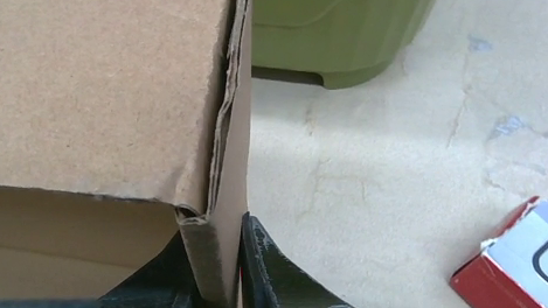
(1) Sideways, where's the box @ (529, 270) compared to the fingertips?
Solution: Around 13.2 centimeters to the right.
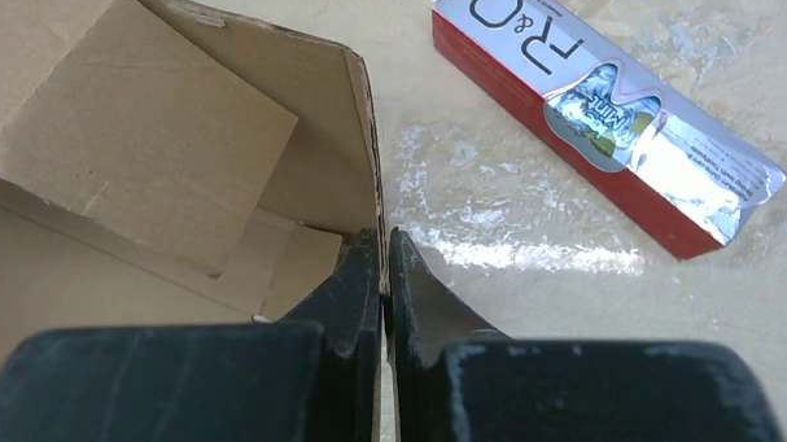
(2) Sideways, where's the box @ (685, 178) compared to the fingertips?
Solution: Around 13.4 centimeters to the right.
